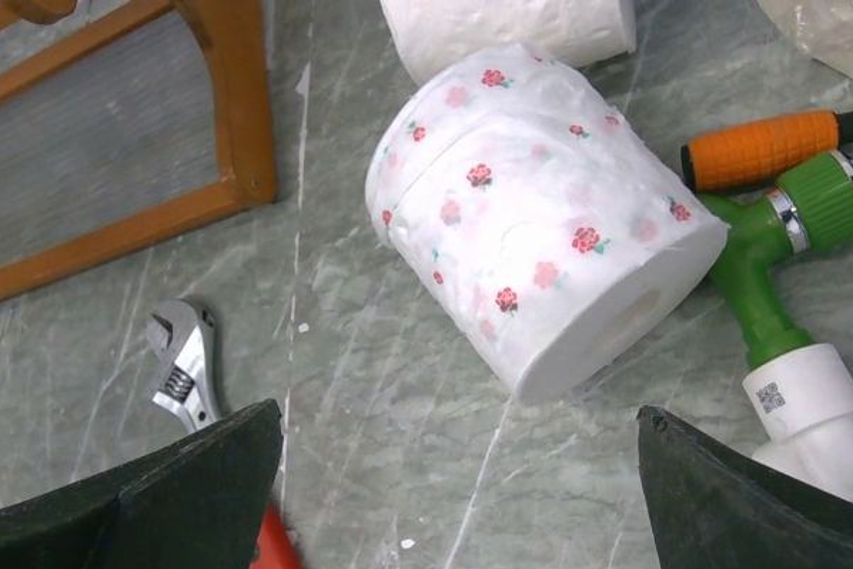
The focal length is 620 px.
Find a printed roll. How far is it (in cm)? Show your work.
Pixel: (442, 29)
Edge pixels: (394, 42), (635, 42)
Span in pixels = 635 - 394 = 241 px
Real span: about 11.2 cm
Depth = focal length * real span / span in pixels = 620 * 11.2 / 241 = 28.8 cm
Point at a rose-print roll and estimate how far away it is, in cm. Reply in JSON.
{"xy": [557, 238], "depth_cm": 21.7}
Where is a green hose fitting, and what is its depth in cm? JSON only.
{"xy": [812, 214], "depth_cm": 25.2}
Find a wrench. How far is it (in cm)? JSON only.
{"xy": [179, 331], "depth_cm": 39.6}
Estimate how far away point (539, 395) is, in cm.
26.4
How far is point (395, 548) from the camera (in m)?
0.337
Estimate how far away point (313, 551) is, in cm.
35.6
